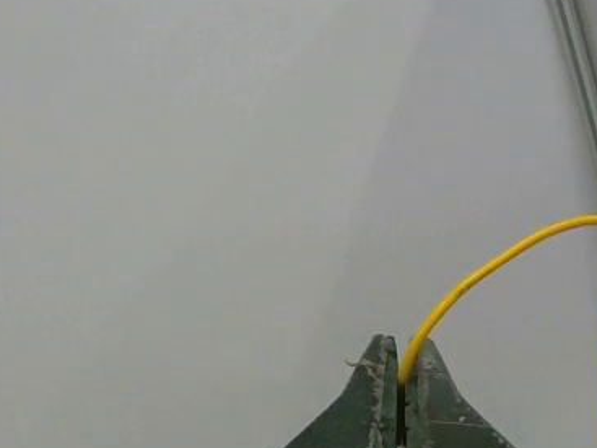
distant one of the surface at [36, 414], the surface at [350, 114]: the surface at [350, 114]
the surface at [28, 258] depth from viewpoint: 637 mm
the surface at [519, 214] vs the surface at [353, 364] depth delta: 134 mm
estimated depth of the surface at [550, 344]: 961 mm
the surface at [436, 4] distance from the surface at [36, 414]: 626 mm
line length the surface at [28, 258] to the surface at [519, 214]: 603 mm
